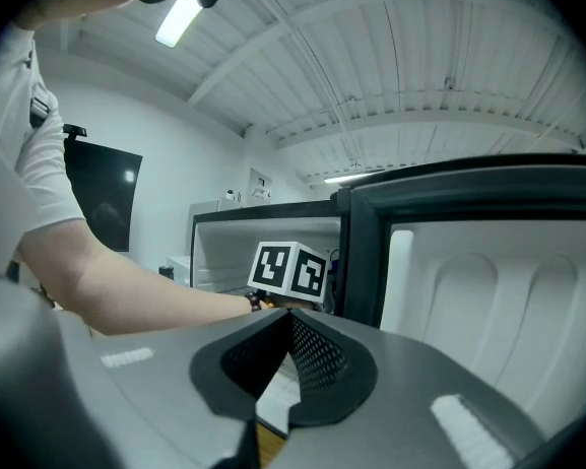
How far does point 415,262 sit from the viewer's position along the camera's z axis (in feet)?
0.249

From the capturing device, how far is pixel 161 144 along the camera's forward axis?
1.188 m

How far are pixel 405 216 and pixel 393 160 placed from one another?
11.644 feet

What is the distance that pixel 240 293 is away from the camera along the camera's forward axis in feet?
1.566

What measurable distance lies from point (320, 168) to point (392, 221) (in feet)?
12.314

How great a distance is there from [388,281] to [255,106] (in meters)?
2.465

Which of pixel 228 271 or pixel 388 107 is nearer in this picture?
pixel 228 271

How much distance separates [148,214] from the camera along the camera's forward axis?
1.162 metres

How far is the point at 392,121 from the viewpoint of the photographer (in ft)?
4.985

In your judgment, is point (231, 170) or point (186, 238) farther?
point (231, 170)

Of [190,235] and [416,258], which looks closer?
[416,258]

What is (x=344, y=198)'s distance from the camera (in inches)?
4.58

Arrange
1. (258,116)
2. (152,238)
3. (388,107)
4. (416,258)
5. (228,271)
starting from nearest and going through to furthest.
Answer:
(416,258) → (228,271) → (152,238) → (388,107) → (258,116)

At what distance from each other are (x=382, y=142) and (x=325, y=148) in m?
1.025

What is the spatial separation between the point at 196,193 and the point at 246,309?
1.862m

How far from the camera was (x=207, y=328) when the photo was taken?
0.215 ft

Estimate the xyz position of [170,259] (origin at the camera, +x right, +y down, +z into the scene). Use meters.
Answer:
(-0.711, 0.146, 0.742)

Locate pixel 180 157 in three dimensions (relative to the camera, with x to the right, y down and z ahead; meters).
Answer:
(-1.266, -0.863, 1.385)

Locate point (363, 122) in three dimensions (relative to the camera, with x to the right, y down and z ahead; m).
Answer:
(0.967, -1.538, 1.725)

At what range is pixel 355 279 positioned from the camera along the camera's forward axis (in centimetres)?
9.9

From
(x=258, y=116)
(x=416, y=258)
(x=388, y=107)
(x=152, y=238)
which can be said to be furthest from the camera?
(x=258, y=116)

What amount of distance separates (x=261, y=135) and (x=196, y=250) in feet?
8.183

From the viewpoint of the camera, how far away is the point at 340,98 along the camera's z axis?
4.864 ft
